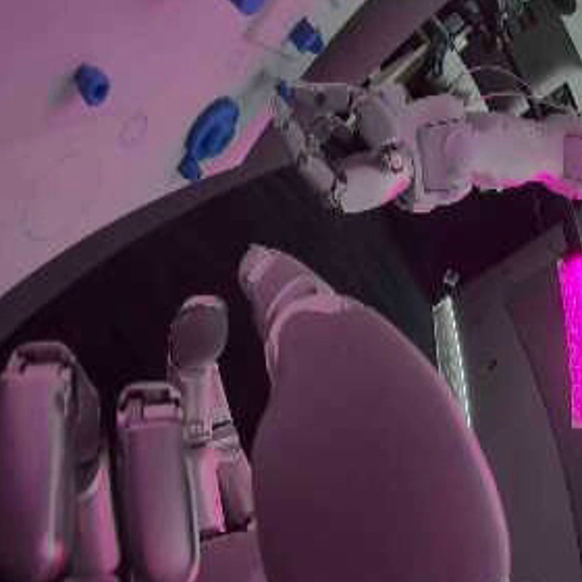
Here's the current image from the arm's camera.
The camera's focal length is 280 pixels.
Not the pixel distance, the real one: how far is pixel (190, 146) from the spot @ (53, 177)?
13.9 centimeters
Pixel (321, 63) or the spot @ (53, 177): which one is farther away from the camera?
pixel (321, 63)
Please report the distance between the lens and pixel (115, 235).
28.5 centimeters
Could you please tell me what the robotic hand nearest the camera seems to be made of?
It seems to be made of smooth, hard plastic or metal parts.
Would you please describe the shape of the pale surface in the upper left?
It has a broad, flat shape with a curved edge.
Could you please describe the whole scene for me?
A jointed robotic hand fills the lower part of the view, and another robotic hand and arm reach in from the upper right. Several blue objects rest on a pale surface at the upper left. The scene has a pink tint, with a bright magenta panel at the right edge.
